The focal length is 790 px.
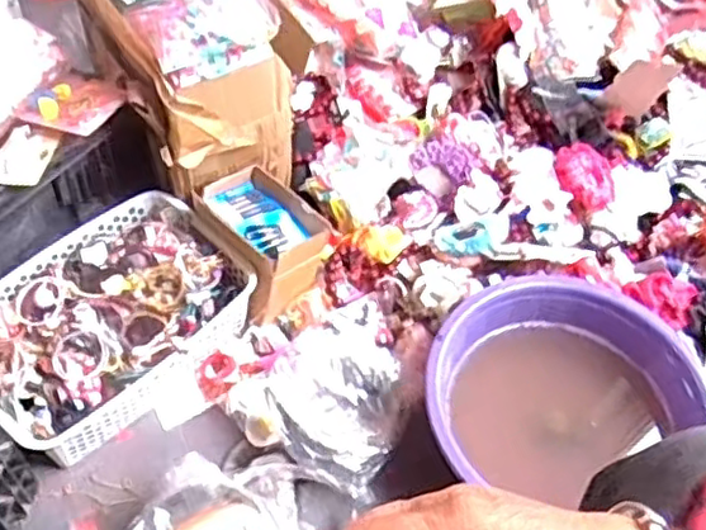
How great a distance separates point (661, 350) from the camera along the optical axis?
866mm

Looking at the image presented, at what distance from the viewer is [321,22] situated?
3.829ft

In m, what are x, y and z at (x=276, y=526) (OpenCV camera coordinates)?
(-0.072, 0.248, 0.748)

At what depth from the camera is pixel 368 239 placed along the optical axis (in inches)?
39.33

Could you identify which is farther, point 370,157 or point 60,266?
point 370,157

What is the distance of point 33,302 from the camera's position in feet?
2.66

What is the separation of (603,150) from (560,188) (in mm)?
115

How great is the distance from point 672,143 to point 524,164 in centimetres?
25.4

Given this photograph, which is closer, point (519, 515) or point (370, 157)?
point (519, 515)

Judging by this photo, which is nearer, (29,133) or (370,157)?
(29,133)

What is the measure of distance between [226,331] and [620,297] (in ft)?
1.48

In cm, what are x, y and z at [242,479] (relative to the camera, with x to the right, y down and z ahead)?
(-11.0, 21.4, 78.6)

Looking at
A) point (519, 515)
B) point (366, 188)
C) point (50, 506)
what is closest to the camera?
point (519, 515)

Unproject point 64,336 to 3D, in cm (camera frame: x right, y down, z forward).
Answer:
(-29.0, 7.2, 78.5)

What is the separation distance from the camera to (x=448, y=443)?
78.6 cm

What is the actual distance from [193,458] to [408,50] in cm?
69.5

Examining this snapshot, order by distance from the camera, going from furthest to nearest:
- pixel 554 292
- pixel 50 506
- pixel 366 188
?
pixel 366 188, pixel 554 292, pixel 50 506

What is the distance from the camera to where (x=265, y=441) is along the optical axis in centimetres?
84.4

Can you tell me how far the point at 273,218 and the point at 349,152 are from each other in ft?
0.56

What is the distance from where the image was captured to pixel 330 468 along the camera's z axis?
31.41 inches

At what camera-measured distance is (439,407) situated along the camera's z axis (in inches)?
31.61

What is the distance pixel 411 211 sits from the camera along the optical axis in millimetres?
1032

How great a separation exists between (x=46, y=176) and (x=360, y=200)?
1.244ft
